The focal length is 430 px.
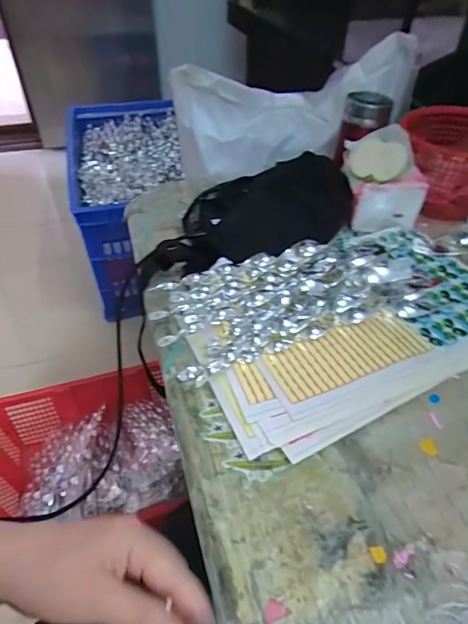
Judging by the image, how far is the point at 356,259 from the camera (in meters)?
0.508

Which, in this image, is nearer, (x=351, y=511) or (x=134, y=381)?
(x=351, y=511)

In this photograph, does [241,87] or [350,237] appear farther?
[241,87]

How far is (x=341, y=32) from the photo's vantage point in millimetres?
1979

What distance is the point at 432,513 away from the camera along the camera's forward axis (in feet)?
1.153

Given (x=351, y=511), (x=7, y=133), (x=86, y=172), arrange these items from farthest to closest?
(x=7, y=133), (x=86, y=172), (x=351, y=511)

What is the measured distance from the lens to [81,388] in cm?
100.4

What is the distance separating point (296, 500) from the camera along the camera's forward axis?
357mm

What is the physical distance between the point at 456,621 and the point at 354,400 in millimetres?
178

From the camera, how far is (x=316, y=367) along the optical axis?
44.4 centimetres

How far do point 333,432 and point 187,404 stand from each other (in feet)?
0.463

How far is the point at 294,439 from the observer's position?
0.384 metres

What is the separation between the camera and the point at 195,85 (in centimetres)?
72.0

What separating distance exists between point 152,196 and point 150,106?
1.244m

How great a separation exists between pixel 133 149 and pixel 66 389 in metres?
0.968

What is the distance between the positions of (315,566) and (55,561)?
0.189 m

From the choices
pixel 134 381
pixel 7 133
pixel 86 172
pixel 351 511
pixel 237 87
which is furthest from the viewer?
pixel 7 133

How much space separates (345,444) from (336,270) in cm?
20.1

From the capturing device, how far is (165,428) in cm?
91.4

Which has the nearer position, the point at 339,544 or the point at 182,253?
the point at 339,544

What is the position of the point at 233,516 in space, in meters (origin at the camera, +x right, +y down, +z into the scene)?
(0.000, 0.166, 0.345)

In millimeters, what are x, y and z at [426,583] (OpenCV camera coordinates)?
(141, 199, 313)

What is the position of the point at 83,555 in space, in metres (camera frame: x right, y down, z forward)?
(-0.088, 0.142, 0.248)
